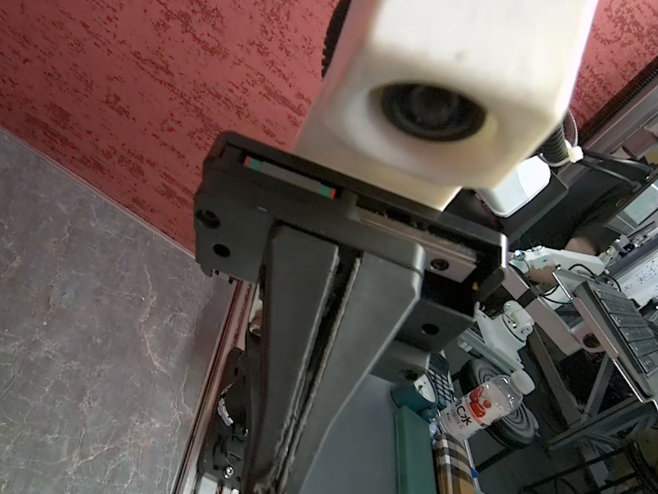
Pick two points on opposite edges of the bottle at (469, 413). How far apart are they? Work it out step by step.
Physical size ≈ 15.4 cm
Edge pixels: (441, 430), (515, 387)
Apparent size = sqrt((515 - 441)^2 + (430 - 387)^2) = 86 px
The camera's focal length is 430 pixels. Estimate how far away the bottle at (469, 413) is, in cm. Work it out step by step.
Depth = focal length * physical size / apparent size = 430 * 15.4 / 86 = 77.0 cm
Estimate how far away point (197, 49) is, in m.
0.623
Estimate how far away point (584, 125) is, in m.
0.631
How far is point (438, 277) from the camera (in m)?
0.147
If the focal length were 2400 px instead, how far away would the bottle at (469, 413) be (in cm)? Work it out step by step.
Depth = focal length * physical size / apparent size = 2400 * 15.4 / 86 = 429.8 cm
